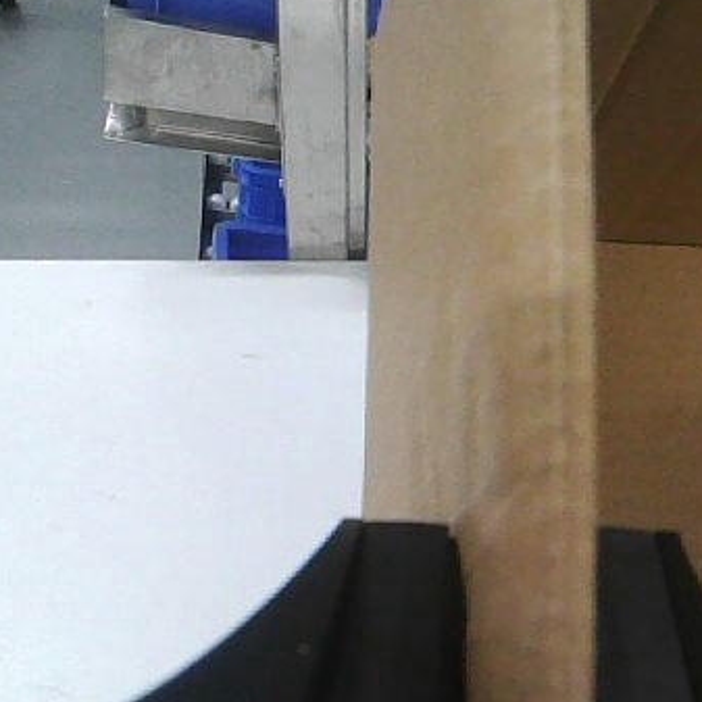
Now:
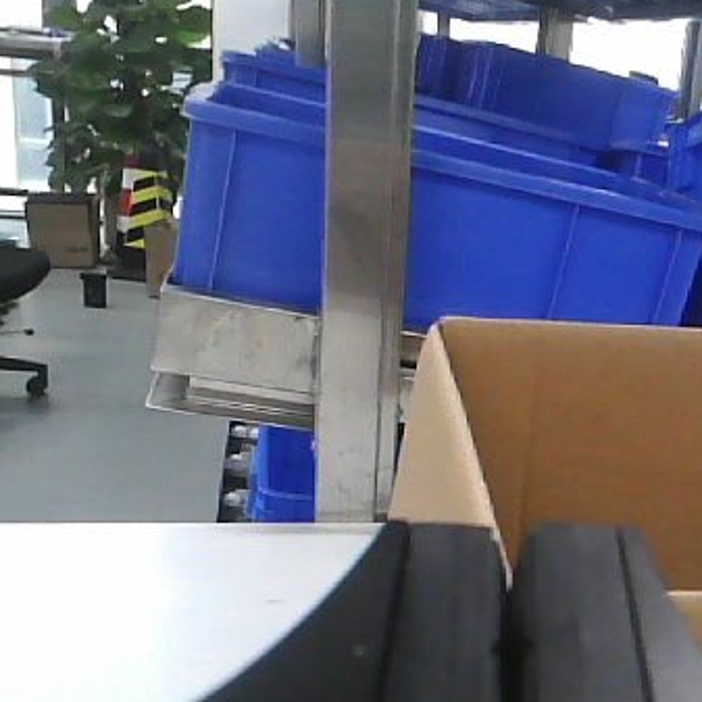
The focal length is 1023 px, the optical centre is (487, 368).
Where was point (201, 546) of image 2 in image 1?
[176, 290]
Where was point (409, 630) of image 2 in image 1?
on the gripper
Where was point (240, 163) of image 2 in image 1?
out of view
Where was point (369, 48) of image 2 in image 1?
out of view
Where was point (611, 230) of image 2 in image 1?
out of view
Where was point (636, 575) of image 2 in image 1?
on the gripper
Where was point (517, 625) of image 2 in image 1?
on the gripper
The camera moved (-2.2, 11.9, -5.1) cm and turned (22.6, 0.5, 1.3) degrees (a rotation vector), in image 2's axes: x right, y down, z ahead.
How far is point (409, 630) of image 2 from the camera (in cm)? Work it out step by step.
Same point in image 1: it moves with the camera, so can't triangulate
Depth by eye ≈ 8.6 cm
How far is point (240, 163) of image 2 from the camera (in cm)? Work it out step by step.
Same point in image 1: out of view, so can't triangulate
Depth by eye ≈ 83.9 cm
